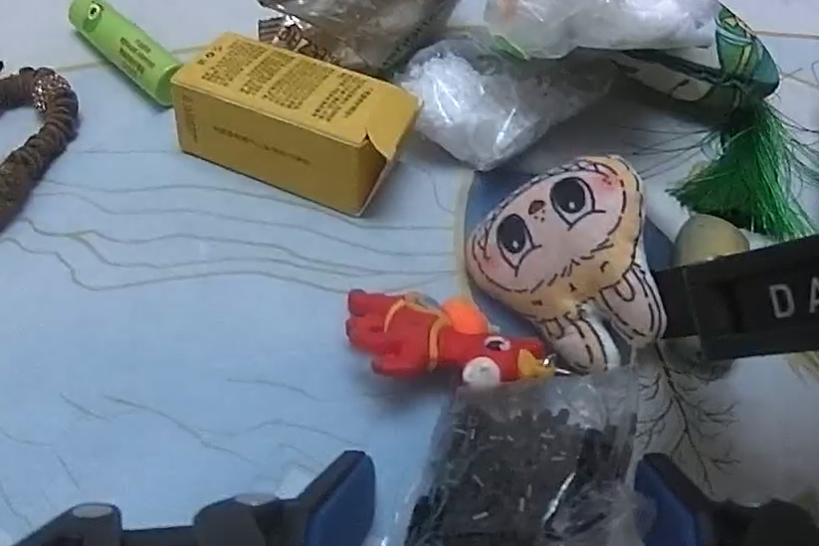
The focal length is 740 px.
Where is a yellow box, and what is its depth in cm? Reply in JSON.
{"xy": [281, 117], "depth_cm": 20.5}
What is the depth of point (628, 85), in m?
0.29
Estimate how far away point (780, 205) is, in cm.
26.2
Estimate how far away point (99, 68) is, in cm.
25.1
